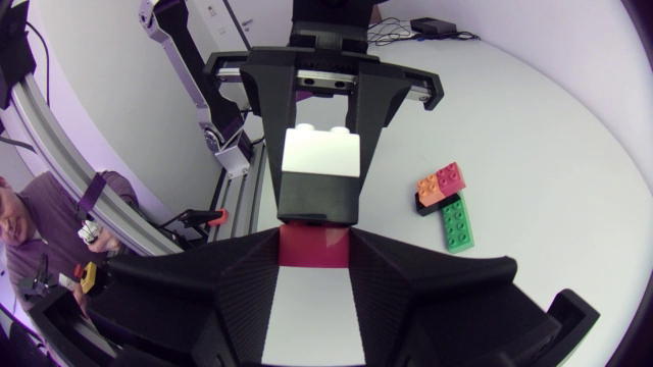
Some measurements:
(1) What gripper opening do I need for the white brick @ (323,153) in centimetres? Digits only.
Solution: 1.8
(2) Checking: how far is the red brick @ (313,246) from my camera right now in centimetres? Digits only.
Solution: 10.0
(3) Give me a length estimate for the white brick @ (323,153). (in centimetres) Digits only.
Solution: 3.1
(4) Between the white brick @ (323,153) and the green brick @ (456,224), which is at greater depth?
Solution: green brick
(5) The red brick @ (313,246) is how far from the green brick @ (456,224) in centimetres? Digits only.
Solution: 23.6
